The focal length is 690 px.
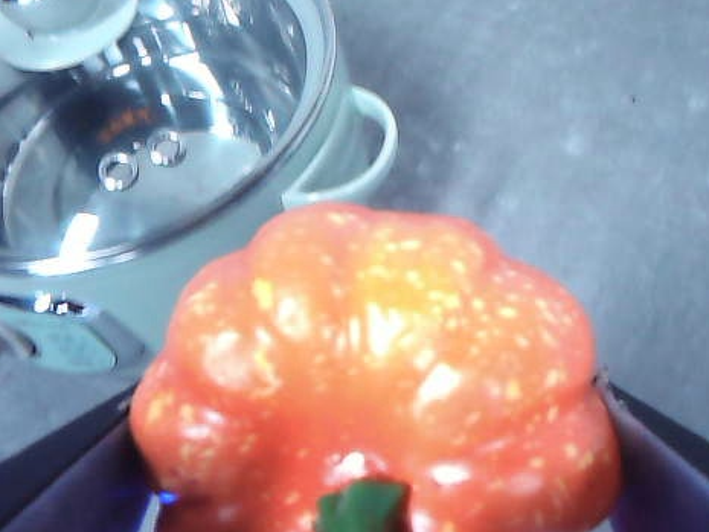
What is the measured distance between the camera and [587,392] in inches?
3.83

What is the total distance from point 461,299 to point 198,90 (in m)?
0.400

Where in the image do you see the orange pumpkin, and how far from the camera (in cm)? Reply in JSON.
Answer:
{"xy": [380, 419], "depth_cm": 8.9}

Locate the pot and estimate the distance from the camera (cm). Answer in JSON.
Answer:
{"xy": [61, 296], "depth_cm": 30.1}

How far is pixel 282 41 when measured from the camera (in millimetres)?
397

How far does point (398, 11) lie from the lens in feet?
1.767

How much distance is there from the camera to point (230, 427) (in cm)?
9.0

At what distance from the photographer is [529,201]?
437mm

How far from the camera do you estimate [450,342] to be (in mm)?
90

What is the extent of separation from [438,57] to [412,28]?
0.038m

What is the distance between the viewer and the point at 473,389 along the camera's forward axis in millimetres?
87

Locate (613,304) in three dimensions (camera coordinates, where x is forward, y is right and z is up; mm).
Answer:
(394, 150, -22)

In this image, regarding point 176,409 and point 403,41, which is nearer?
point 176,409

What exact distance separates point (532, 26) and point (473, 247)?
0.463 metres

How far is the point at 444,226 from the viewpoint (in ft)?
0.345

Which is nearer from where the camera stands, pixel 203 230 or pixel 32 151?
pixel 203 230

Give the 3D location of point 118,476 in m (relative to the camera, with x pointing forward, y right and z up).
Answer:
(0.094, -0.032, -0.028)
